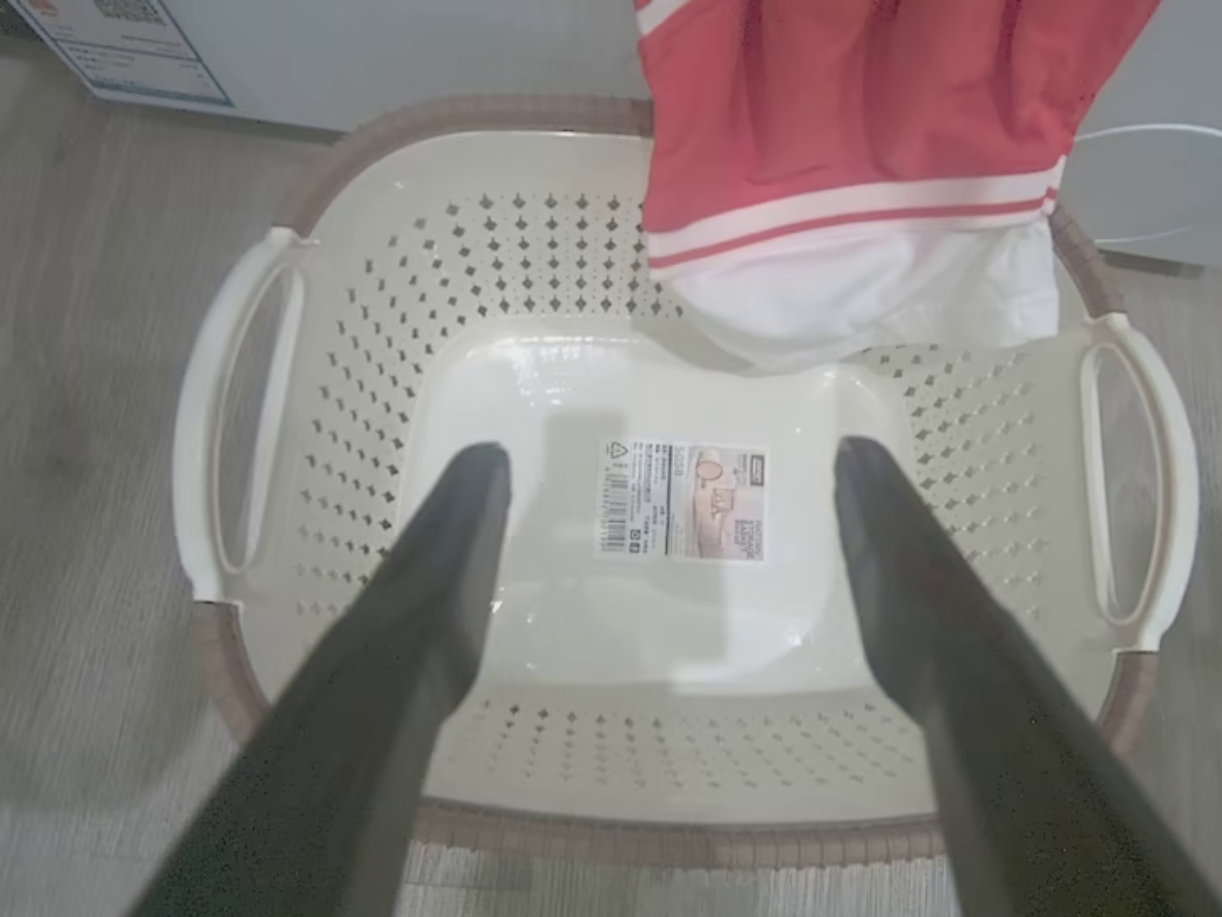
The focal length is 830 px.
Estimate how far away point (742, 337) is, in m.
0.334
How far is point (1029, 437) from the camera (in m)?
0.344
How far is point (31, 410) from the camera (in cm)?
40.3
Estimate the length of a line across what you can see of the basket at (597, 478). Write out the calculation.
Real span ≈ 31.9 cm
Opposite edges: (176, 444), (1194, 528)
Span in pixels = √((1194 − 176)² + (528 − 444)²) = 1021 px
